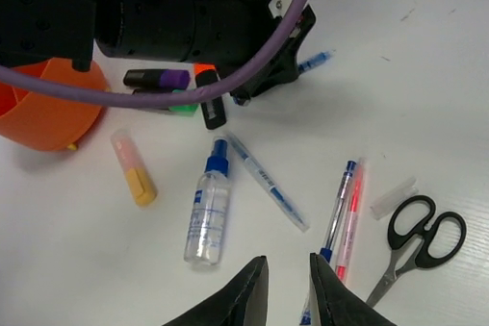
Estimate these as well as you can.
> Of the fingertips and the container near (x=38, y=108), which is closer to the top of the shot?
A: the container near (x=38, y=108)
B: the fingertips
A
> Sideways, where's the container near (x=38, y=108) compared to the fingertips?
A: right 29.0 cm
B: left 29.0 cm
B
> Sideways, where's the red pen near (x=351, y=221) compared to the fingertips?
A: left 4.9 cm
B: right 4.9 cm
B
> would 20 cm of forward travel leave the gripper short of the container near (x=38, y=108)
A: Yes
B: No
A
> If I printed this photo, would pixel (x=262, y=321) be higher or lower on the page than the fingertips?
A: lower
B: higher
A
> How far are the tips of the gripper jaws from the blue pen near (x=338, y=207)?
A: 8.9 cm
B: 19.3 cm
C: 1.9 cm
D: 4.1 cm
B
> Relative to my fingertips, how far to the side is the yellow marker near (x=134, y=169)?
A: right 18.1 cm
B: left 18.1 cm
B
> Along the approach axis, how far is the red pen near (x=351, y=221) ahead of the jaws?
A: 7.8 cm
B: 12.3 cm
B
